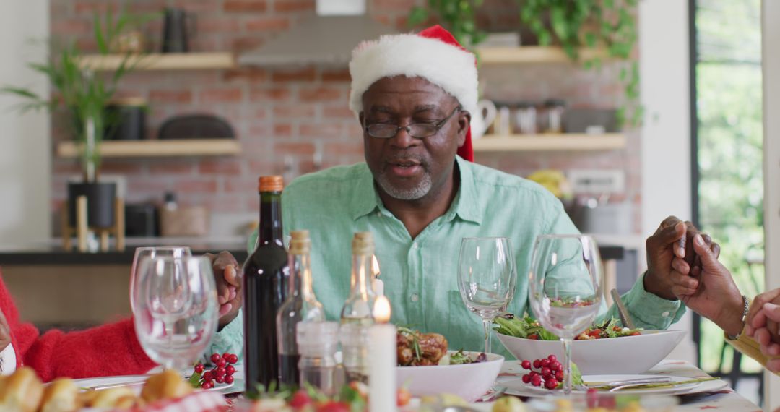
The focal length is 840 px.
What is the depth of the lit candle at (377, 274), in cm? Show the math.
Endpoints: (376, 256), (379, 294)
Actual size ≈ 4.5 cm
Size in the image = √((379 − 376)² + (294 − 256)²) = 38 px
Distance = focal length × actual size ÷ size in the image = 840 × 4.5 ÷ 38 = 99.5 cm
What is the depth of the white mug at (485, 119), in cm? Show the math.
Endpoints: (490, 100), (473, 138)
Actual size ≈ 19.6 cm
Size in the image = √((490 − 473)² + (138 − 100)²) = 42 px
Distance = focal length × actual size ÷ size in the image = 840 × 19.6 ÷ 42 = 392.0 cm
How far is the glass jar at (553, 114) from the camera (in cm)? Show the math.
Endpoints: (554, 99), (554, 133)
Actual size ≈ 16.9 cm
Size in the image = 133 − 99 = 34 px
Distance = focal length × actual size ÷ size in the image = 840 × 16.9 ÷ 34 = 417.5 cm
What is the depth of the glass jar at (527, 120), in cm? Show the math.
Endpoints: (525, 102), (525, 134)
Actual size ≈ 15.8 cm
Size in the image = 134 − 102 = 32 px
Distance = focal length × actual size ÷ size in the image = 840 × 15.8 ÷ 32 = 414.8 cm
